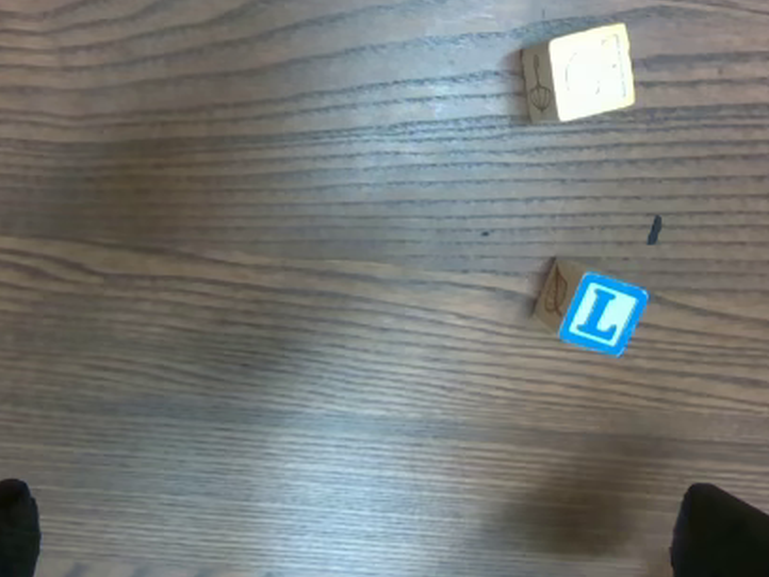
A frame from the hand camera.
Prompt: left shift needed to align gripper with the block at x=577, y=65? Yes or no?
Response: No

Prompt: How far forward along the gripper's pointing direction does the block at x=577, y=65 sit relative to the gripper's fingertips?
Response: About 16.9 centimeters

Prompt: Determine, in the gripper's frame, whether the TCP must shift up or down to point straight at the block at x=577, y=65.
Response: Up

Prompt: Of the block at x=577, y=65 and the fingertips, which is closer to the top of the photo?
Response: The block at x=577, y=65

